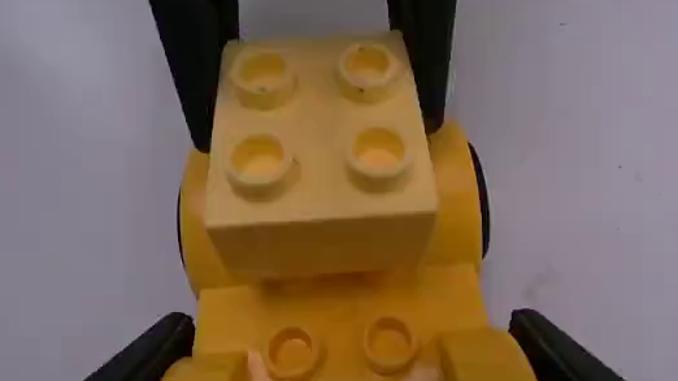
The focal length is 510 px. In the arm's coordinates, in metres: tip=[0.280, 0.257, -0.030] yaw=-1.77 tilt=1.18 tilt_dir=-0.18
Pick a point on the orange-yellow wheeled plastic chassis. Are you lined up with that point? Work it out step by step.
Orange-yellow wheeled plastic chassis: at (342, 297)
Going straight down, the gripper lands at: (357, 341)
Gap right in the picture ~ -0.002 m
Gap up in the picture ~ 0.004 m
Picture right, in the arm's axes = (cos(yaw), sin(yaw)) = (cos(-1.77), sin(-1.77)) = (-0.198, -0.980)
Picture up, in the arm's axes = (-sin(yaw), cos(yaw)) = (0.980, -0.198)
Move = gap right * picture right + gap up * picture up = -0.002 * (-0.198, -0.980) + 0.004 * (0.980, -0.198) = (0.004, 0.001) m
Goal = tip + move = (0.280, 0.257) + (0.004, 0.001) = (0.284, 0.258) m
Length of the move = sqrt(0.004**2 + 0.001**2) = 0.004 m
Lined up (within 0.02 m)? 0.004 < 0.02, so yes
